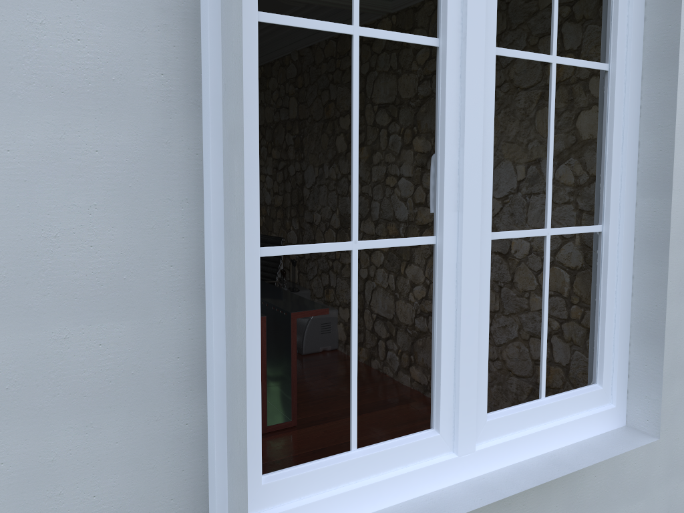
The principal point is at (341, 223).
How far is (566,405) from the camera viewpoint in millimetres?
1985

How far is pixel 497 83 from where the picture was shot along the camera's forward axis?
3.53m

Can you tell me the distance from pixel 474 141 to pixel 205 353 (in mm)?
924

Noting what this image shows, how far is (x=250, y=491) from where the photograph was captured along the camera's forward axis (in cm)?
142

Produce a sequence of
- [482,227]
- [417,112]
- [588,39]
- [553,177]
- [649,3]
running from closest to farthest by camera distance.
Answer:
1. [482,227]
2. [649,3]
3. [588,39]
4. [553,177]
5. [417,112]

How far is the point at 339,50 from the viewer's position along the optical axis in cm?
510

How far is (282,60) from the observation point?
6098 millimetres

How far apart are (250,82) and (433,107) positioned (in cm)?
287

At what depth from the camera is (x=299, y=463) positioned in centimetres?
325

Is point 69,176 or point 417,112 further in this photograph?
point 417,112

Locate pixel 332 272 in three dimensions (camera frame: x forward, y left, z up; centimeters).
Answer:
(534, 8, -45)

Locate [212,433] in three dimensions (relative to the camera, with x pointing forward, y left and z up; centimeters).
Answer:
(136, 30, -48)

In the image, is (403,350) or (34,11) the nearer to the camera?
(34,11)

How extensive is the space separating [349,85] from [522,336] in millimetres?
2576

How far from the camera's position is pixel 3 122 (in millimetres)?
1205

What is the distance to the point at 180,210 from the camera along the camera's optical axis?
1.40m

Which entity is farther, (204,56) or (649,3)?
(649,3)

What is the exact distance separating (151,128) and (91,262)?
330 millimetres

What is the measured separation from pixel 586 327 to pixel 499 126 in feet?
4.10

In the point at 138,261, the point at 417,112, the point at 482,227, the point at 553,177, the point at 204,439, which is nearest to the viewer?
the point at 138,261

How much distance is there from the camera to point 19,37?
1208 millimetres

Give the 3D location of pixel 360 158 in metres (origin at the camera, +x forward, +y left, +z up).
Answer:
(4.87, -0.15, 0.53)

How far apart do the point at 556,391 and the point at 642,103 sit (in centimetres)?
181
